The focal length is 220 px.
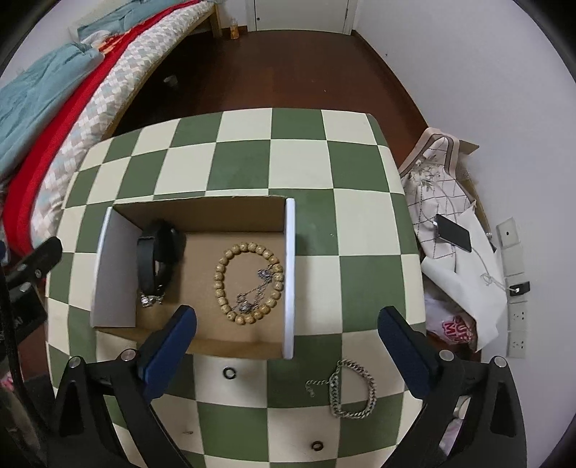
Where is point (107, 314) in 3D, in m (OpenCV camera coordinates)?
(-0.172, 0.067, 0.154)

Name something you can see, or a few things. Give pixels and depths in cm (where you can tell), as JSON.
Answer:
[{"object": "open cardboard box", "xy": [202, 212], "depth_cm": 19.3}, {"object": "phone", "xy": [454, 238], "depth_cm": 49.4}, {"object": "black watch", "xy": [157, 252], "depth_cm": 18.4}, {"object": "silver link chain", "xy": [351, 391]}, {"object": "wooden bead bracelet", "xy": [248, 283]}]

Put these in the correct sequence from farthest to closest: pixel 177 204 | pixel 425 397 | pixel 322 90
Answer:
1. pixel 322 90
2. pixel 177 204
3. pixel 425 397

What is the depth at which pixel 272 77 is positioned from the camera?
0.990m

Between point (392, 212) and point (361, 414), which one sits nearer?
point (361, 414)

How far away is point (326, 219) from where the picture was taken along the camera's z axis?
243 mm

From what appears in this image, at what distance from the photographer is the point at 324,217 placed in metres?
0.244

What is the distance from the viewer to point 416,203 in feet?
1.805

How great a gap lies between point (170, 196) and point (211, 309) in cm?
15.1

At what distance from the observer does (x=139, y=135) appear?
286 millimetres

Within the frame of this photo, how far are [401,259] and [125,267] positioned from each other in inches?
12.09

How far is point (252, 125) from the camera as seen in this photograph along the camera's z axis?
286mm

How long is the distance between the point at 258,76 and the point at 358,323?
1.326m

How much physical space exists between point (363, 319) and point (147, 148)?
0.382 m

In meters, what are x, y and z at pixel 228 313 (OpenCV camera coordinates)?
(-0.057, 0.067, 0.206)

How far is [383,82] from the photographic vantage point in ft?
3.402

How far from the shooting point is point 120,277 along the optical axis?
0.182m

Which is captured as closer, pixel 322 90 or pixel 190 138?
pixel 190 138
